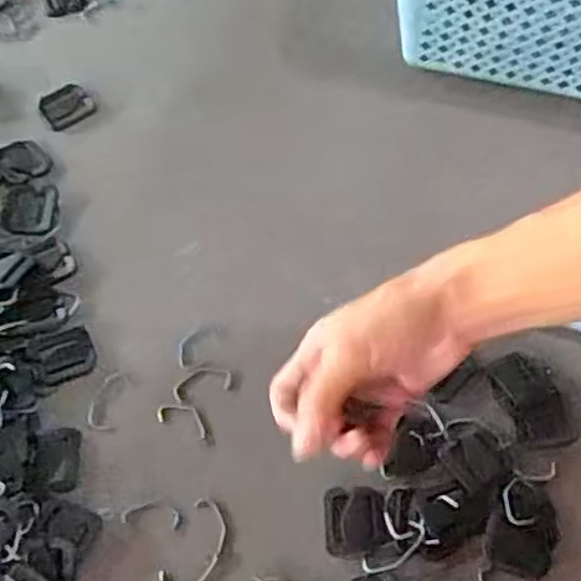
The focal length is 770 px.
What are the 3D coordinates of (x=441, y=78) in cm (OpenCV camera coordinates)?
(12.0, -16.6, 62.1)

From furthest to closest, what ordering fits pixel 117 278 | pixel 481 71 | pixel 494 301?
pixel 481 71 > pixel 117 278 > pixel 494 301

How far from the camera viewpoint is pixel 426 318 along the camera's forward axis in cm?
36.5

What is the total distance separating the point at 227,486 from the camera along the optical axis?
0.451m

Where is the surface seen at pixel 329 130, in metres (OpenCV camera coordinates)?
(0.031, -0.123, 0.613)

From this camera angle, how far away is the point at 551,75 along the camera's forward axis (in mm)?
591

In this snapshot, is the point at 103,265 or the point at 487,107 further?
the point at 487,107

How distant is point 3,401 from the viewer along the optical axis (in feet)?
1.550

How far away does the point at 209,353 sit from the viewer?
0.498 m

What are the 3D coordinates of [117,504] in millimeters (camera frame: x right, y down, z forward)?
(-100, 125, 445)

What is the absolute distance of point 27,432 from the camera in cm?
46.4

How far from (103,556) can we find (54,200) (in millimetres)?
258

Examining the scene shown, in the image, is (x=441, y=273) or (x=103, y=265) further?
(x=103, y=265)

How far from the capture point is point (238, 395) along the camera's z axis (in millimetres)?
480

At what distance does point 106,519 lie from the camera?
1.446ft

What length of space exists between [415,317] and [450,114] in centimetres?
29.8

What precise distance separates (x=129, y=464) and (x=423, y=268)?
0.215 metres

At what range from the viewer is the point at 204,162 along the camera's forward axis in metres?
0.599

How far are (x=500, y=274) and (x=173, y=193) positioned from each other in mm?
297

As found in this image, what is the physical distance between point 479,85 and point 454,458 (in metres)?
0.313

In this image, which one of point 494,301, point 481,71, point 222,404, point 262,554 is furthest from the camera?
point 481,71

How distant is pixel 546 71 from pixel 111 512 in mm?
442

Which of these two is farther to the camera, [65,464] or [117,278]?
[117,278]
